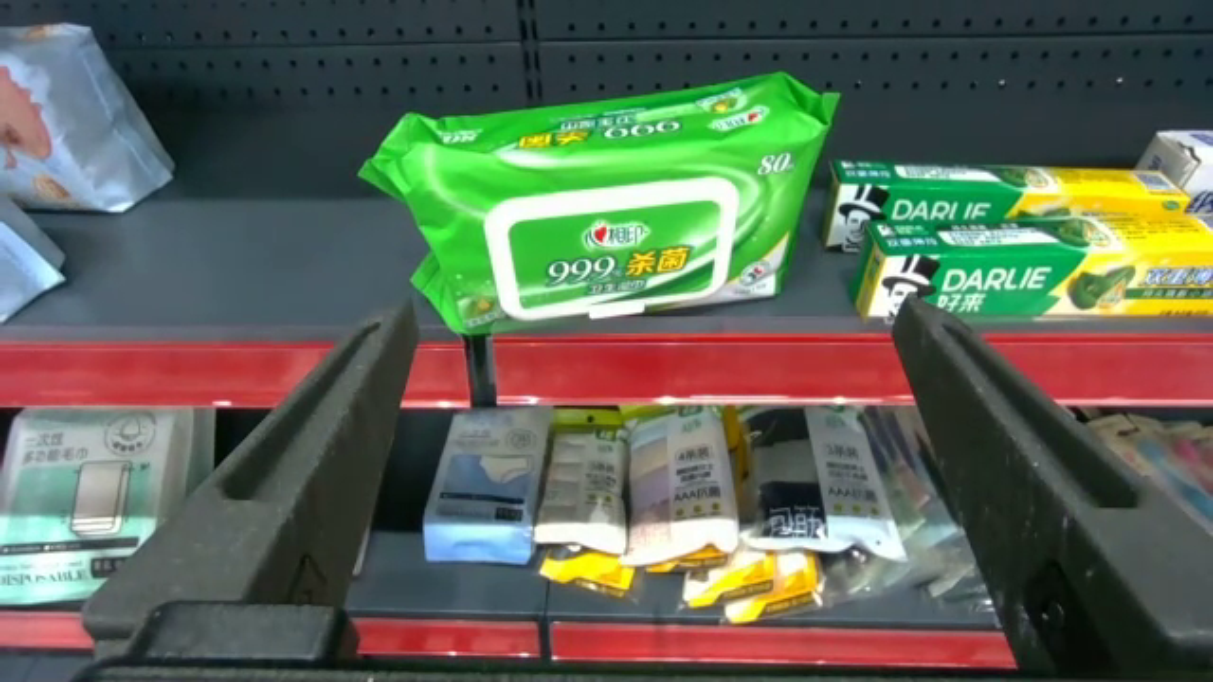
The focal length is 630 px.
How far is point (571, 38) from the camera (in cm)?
52.3
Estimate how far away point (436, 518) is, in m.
0.71
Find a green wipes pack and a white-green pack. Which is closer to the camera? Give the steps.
Green wipes pack: pixel (603, 209), depth ≈ 29.4 cm
White-green pack: pixel (103, 466), depth ≈ 67.8 cm
Comparison: 29.4 < 67.8
Closer: green wipes pack
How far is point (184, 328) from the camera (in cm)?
36.6
